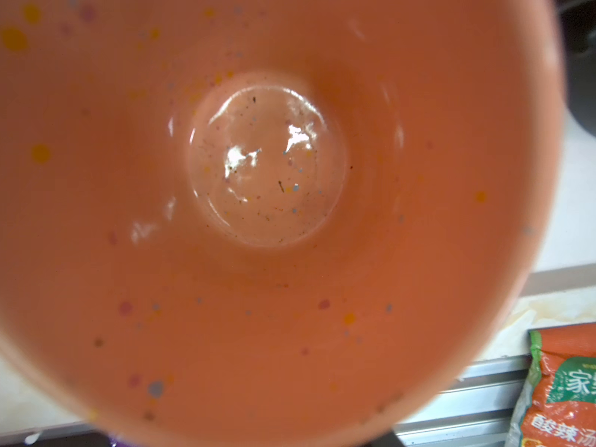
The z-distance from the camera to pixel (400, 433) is 18.0 cm.
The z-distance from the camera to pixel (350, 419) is 5.2 cm.
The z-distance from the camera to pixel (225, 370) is 6.4 cm.
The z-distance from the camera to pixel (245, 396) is 5.9 cm.
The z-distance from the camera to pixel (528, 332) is 16.3 cm.
